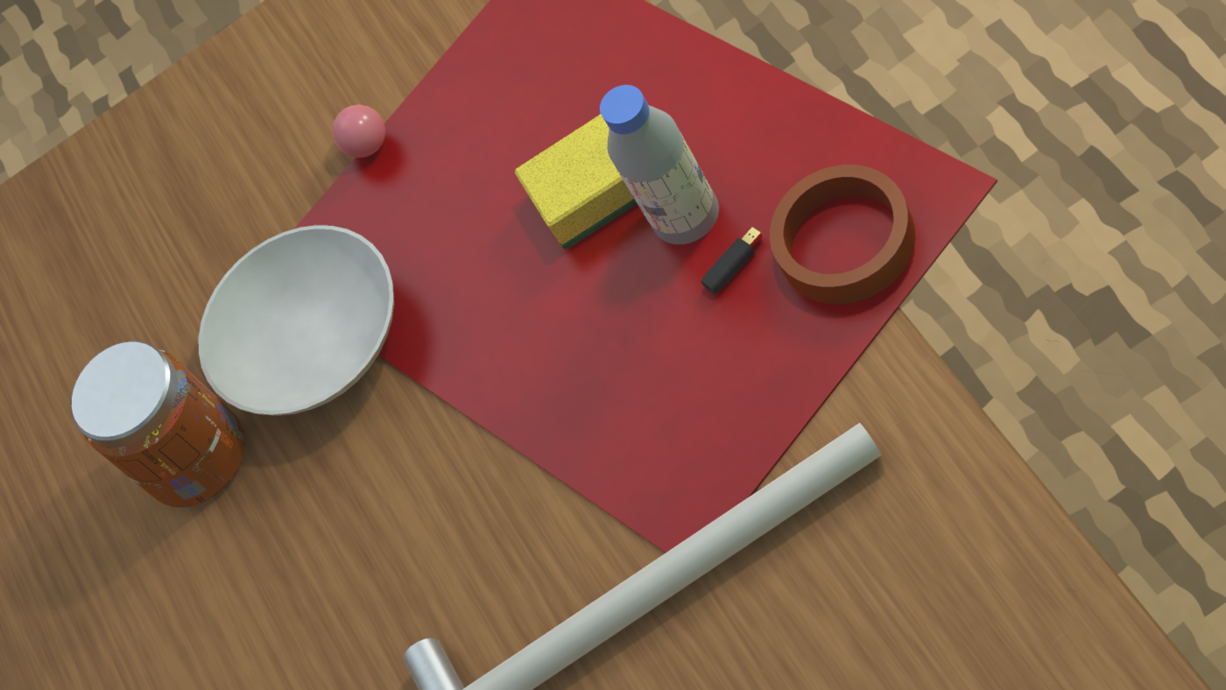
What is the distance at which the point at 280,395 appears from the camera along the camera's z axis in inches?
62.53

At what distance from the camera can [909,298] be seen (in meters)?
2.302

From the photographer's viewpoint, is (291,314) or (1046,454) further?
(1046,454)

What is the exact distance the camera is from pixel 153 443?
4.924 ft

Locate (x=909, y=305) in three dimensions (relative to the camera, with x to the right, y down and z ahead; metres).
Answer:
(0.309, -0.042, 2.298)

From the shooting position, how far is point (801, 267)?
1.475m

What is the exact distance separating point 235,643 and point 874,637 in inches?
17.66

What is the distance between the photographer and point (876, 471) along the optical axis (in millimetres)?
1416

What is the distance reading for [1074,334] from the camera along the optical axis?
2219 millimetres

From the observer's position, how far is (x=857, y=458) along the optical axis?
1402 mm

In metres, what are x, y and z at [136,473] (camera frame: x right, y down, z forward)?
(-0.331, 0.089, 1.530)

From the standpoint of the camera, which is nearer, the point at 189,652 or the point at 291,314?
the point at 189,652

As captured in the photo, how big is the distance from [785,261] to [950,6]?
3.486ft

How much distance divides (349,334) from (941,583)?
485 mm

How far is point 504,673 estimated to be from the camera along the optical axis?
140.6cm

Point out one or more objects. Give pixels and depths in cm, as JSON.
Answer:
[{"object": "bottle", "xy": [658, 167], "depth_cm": 146.5}]

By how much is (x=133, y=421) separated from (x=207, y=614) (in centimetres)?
14.8

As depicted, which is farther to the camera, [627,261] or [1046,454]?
[1046,454]
